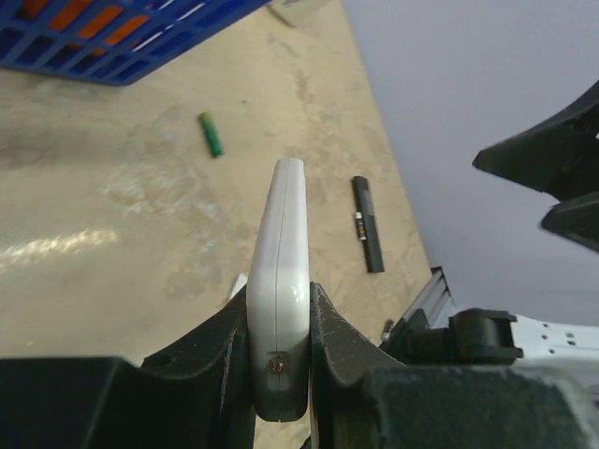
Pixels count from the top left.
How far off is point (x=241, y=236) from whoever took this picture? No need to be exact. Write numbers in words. Thirty-five centimetres.
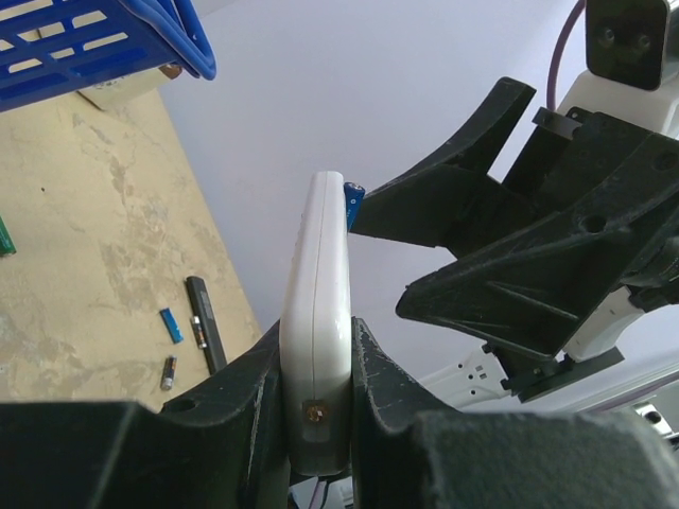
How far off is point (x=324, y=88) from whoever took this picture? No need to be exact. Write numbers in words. Eighty-two centimetres.
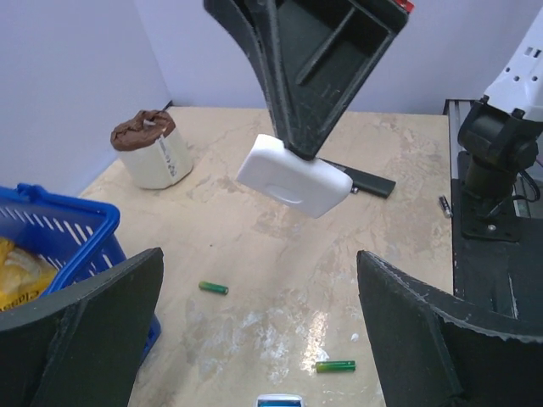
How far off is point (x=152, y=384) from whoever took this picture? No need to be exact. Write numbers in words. Thirty-eight centimetres.
